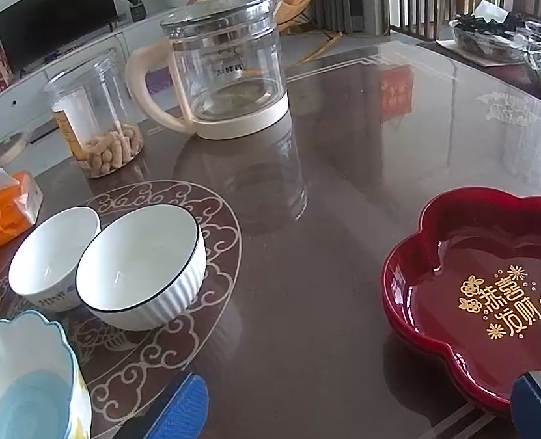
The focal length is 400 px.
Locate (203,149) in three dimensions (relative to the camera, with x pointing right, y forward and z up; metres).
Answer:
(-0.092, 0.530, 0.093)

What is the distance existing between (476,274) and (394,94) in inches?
14.63

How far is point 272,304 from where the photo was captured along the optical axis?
12.25 inches

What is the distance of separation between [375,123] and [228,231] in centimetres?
24.4

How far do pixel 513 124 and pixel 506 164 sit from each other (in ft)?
0.338

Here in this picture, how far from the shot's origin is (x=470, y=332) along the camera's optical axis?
0.229 m

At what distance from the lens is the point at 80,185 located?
54.8 cm

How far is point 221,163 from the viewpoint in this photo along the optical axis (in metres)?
0.492

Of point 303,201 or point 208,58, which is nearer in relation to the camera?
point 303,201

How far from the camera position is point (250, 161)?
0.480 m

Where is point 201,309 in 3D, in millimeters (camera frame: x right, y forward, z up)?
(-58, 323, -73)

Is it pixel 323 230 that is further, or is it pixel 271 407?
pixel 323 230

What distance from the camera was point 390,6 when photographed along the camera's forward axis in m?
2.188

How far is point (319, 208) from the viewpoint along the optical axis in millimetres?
387

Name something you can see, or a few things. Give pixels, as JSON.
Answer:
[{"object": "orange tissue pack", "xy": [0, 218]}, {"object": "glass kettle", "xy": [222, 68]}, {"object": "scalloped white-and-blue bowl", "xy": [13, 406]}]

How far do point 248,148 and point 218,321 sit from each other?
260mm

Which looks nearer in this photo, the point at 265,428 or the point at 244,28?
the point at 265,428

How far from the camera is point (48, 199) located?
1.793 ft
